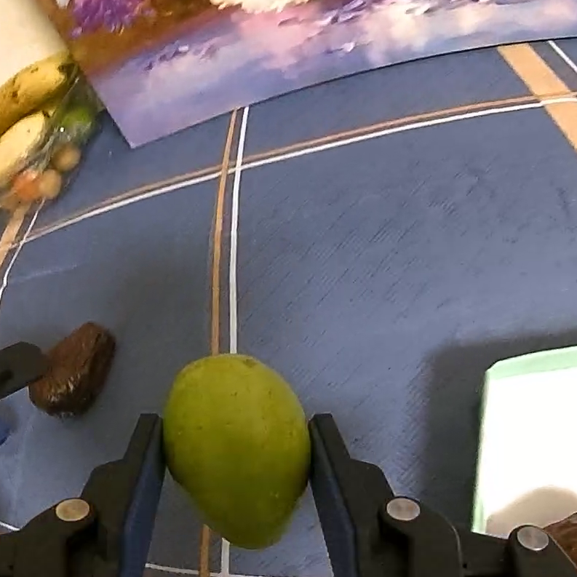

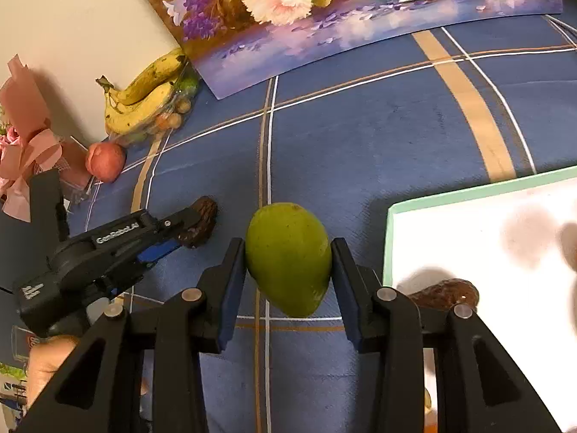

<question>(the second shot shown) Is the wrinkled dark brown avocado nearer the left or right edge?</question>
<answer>right</answer>
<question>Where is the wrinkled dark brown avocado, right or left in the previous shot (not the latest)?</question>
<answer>left</answer>
